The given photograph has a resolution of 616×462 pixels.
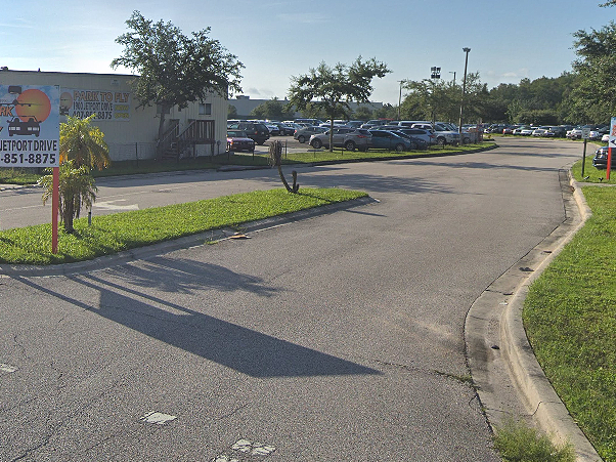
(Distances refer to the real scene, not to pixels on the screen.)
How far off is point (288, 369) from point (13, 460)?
7.91 feet

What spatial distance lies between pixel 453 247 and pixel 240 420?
26.1 feet

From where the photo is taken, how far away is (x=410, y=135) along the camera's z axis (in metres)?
51.2

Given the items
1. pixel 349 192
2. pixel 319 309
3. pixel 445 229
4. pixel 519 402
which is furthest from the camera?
pixel 349 192

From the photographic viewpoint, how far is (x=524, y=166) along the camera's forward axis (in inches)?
1450

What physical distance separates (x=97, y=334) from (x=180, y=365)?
1.27 meters

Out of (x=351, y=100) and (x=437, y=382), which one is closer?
(x=437, y=382)

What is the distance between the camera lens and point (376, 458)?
4559 millimetres

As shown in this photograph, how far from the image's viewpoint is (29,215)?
15.2 metres

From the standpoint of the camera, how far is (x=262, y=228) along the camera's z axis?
13.6 meters

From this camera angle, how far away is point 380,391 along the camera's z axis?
5.74m

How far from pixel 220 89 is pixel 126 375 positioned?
99.0 ft

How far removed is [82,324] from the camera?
290 inches

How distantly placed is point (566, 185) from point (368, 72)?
21285mm

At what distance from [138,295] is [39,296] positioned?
1.14 meters

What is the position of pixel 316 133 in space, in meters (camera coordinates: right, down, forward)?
(0.68, -7.55, 55.48)

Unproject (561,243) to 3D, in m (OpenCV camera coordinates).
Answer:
(4.62, 0.22, 12.92)

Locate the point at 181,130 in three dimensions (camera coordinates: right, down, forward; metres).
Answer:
(-6.52, -5.18, 37.01)

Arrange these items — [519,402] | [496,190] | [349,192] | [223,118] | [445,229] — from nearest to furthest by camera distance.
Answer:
1. [519,402]
2. [445,229]
3. [349,192]
4. [496,190]
5. [223,118]

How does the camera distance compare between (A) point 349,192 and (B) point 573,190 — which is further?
(B) point 573,190

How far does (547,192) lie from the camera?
76.3 feet

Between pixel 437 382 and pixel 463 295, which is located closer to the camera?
pixel 437 382

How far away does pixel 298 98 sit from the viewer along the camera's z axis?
4463 cm
